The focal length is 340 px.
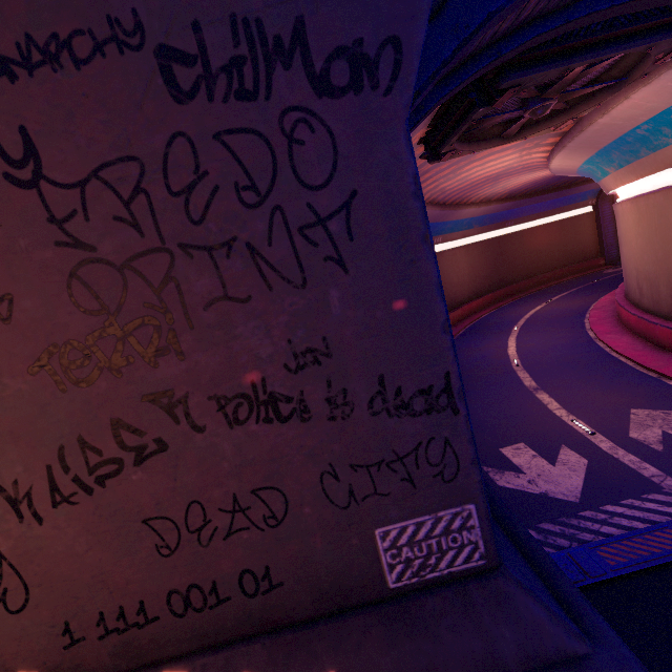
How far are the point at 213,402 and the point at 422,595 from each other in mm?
2522

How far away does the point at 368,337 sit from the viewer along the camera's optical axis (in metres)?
2.65

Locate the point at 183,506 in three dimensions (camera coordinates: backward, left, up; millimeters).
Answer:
(-2785, 1266, -1414)

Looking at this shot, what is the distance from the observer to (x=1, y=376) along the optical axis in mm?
2559

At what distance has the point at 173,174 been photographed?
2.41 meters

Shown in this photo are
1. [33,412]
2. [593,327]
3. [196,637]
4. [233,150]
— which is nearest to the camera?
[233,150]

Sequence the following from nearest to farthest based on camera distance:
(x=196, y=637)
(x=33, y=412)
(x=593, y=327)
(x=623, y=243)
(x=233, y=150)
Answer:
(x=233, y=150), (x=33, y=412), (x=196, y=637), (x=623, y=243), (x=593, y=327)

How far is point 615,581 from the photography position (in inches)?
279

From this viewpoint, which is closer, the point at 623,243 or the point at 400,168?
the point at 400,168

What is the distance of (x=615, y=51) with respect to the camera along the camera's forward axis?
7.74m

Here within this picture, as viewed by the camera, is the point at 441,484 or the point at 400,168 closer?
the point at 400,168

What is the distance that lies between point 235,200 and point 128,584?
330 cm

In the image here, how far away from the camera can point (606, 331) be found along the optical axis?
21312mm

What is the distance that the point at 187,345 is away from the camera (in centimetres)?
259

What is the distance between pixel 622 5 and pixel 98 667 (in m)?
12.9

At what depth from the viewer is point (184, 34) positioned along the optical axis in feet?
7.49

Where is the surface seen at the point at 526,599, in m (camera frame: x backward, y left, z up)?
(-2.89, -1.64, -2.26)

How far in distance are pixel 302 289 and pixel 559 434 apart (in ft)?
44.9

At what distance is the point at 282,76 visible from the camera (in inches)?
92.5

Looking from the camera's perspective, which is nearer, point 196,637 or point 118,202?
point 118,202

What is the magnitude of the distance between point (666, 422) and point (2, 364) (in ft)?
55.0

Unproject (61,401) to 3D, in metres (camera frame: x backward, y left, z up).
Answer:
(-2.61, 2.13, -0.51)

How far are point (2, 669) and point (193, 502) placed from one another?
2.31 m
